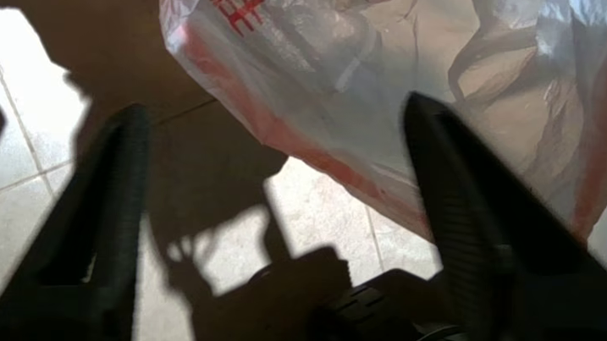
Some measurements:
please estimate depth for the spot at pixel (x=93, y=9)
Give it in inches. About 16.9in
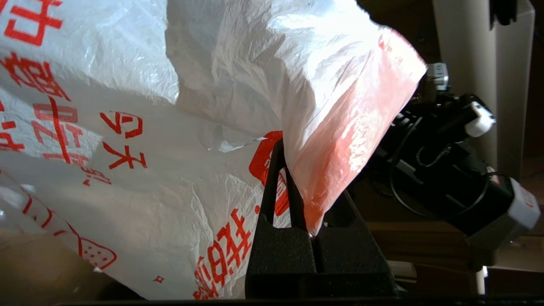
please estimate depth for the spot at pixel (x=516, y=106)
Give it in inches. About 19.6in
